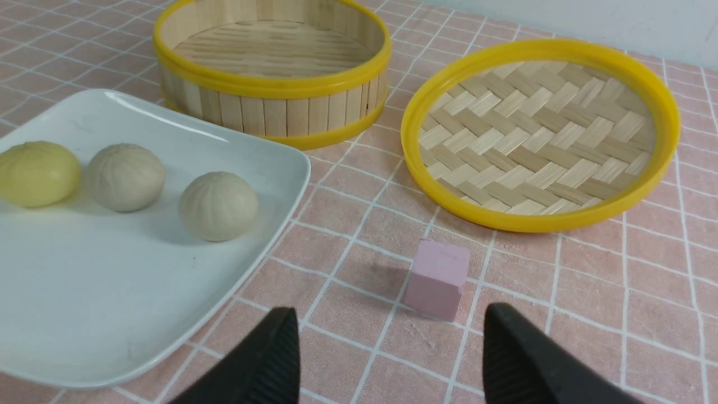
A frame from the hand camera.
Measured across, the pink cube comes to 33 mm.
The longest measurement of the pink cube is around 49 mm.
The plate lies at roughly 307 mm from the camera.
